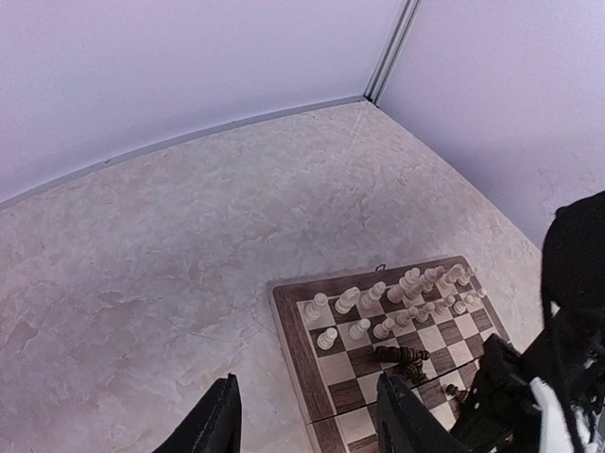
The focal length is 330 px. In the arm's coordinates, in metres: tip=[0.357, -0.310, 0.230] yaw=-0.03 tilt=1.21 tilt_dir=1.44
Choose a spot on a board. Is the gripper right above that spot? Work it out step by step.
Board: at (335, 381)
Where the gripper would land: (245, 445)
Offset right in the picture ≈ 0.079 m
Offset up in the picture ≈ 0.062 m
Picture right, in the arm's axes = (cos(yaw), sin(yaw)) = (cos(-0.03), sin(-0.03)) = (1.000, -0.030)
Picture up, in the arm's axes = (-sin(yaw), cos(yaw)) = (0.030, 1.000)
Move = offset right × picture right + offset up × picture up = 0.079 × (1.000, -0.030) + 0.062 × (0.030, 1.000) = (0.081, 0.060) m
New position = tip + move = (0.357, -0.310) + (0.081, 0.060) = (0.438, -0.250) m
Distance to move = √(0.081² + 0.060²) = 0.101 m
Lined up (within 0.02 m)? 0.101 ≥ 0.02, so no
